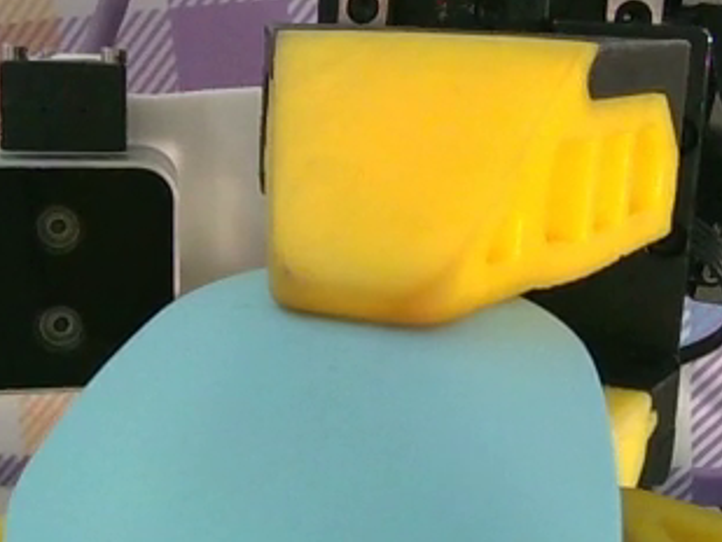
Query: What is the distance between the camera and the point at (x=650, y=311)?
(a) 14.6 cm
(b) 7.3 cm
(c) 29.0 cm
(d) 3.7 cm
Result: a
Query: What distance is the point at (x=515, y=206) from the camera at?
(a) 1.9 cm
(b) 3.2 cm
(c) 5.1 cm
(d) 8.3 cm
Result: d
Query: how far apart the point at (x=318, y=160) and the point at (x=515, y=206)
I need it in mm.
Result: 18 mm
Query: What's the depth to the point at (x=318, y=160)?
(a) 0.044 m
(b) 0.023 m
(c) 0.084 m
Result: c
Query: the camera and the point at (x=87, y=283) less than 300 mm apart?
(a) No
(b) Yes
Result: b
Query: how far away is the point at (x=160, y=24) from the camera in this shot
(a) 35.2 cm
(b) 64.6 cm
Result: b
